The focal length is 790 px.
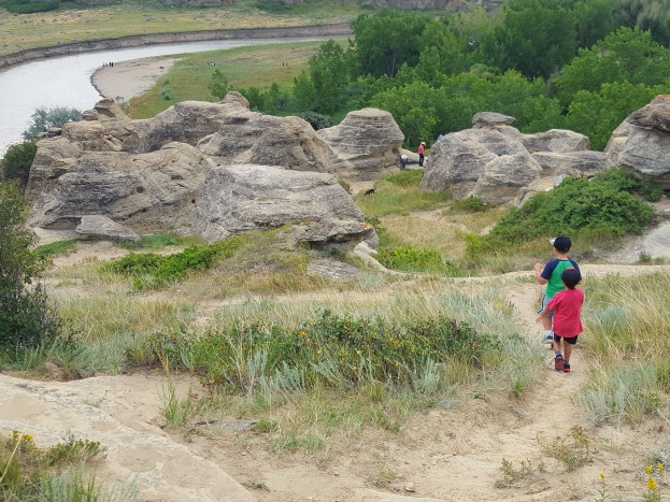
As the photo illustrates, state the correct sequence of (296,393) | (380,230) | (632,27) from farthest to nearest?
(632,27) → (380,230) → (296,393)

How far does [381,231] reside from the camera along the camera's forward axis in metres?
24.7

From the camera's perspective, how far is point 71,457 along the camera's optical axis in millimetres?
5630

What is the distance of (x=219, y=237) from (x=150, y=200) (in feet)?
17.4

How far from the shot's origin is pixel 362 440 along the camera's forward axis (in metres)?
7.10

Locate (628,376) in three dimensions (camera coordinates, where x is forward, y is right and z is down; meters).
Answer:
(8.17, 2.97, 1.27)

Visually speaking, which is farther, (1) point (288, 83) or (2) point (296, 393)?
(1) point (288, 83)

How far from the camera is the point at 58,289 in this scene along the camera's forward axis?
1568cm

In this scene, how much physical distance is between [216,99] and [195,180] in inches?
1272

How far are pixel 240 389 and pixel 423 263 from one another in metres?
11.4

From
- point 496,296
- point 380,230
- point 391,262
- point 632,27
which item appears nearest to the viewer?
point 496,296

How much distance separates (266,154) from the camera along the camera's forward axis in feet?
94.5

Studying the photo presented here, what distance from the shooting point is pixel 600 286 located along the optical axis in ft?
44.2

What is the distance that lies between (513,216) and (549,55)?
44.5 metres

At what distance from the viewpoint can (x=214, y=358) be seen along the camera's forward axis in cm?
888

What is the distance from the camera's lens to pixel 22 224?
12.5m

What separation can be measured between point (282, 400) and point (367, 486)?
1.78 m

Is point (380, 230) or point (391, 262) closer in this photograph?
point (391, 262)

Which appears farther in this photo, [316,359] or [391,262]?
[391,262]

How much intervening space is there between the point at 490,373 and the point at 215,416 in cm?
306

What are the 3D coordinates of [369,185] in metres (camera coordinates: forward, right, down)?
(35.88, 1.54, -2.95)

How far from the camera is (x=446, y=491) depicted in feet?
21.0

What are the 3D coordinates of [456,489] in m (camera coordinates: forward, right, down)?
(6.44, 0.98, 1.92)
